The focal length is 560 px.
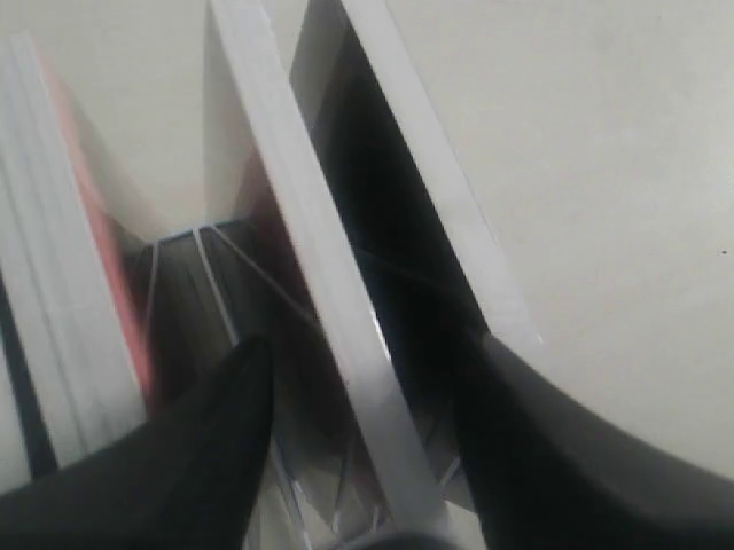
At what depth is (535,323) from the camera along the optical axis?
1.100 ft

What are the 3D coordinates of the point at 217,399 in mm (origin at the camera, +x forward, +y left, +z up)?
(86, 22, -23)

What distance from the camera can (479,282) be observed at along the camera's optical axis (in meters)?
0.122

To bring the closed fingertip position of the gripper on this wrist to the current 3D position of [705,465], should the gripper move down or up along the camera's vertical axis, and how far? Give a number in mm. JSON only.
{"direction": "down", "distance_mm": 94}

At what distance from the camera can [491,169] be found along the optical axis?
35.4cm

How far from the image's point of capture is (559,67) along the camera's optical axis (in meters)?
0.378

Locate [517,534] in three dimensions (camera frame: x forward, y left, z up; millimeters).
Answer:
(86, -23, -43)

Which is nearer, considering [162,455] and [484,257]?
[162,455]

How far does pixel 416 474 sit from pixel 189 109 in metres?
0.282

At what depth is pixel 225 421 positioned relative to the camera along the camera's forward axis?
8.3 cm

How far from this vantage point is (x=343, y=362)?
0.106 m

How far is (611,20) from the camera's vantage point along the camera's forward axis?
1.290 feet

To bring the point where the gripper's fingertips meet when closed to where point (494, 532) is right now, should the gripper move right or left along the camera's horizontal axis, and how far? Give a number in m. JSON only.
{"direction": "right", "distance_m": 0.021}

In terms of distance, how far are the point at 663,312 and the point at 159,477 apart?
0.353 metres

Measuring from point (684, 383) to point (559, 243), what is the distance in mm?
110

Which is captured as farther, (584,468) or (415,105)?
(415,105)

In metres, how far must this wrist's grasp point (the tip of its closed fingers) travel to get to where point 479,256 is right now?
0.039

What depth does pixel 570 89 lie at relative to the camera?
1.232ft

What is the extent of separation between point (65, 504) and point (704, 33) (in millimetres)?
474

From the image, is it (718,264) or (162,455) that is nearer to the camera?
(162,455)

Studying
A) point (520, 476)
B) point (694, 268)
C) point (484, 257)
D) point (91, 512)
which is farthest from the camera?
point (694, 268)

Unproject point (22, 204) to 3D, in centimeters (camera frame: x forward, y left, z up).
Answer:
(10.8, 6.5, 0.9)

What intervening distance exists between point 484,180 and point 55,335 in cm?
28.6

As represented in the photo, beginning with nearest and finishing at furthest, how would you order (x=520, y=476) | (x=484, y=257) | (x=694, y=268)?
(x=520, y=476) → (x=484, y=257) → (x=694, y=268)

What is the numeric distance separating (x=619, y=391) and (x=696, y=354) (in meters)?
0.057

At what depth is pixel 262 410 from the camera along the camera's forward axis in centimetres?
10.8

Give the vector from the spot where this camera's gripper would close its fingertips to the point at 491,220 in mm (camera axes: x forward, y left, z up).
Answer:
(226, -76, 50)
